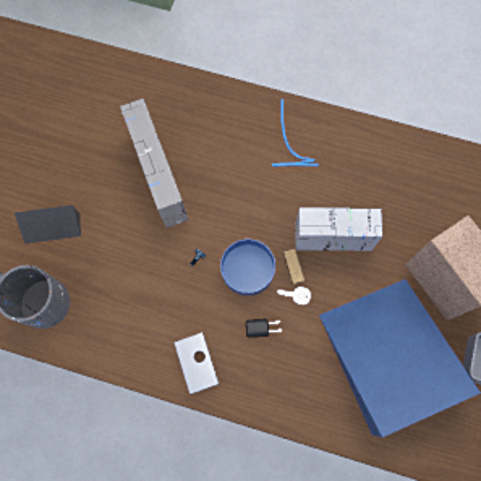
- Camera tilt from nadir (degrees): 15
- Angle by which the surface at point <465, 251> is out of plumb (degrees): 90
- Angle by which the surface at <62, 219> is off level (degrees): 47
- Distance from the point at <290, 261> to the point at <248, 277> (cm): 7.3
